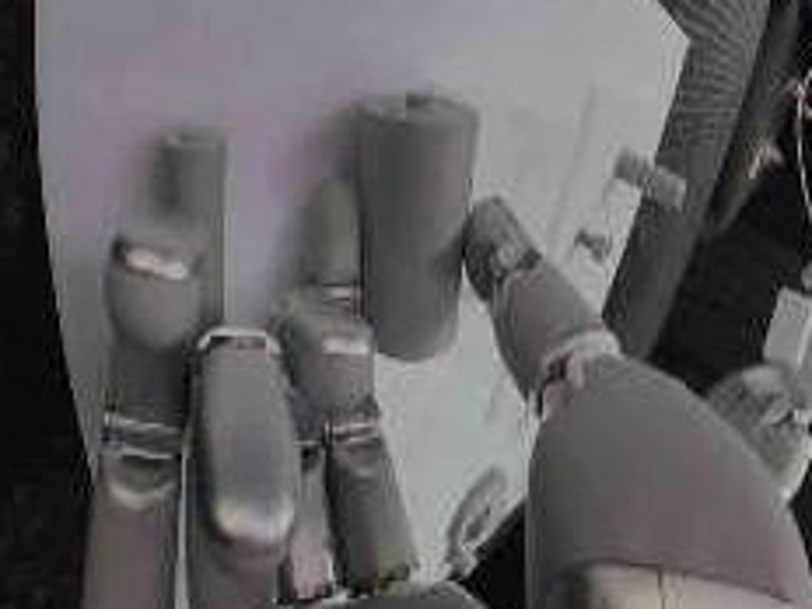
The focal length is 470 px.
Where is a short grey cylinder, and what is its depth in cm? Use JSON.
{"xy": [414, 152], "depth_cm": 11.6}
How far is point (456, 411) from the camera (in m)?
0.245
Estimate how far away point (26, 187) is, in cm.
7.6
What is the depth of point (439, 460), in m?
0.258
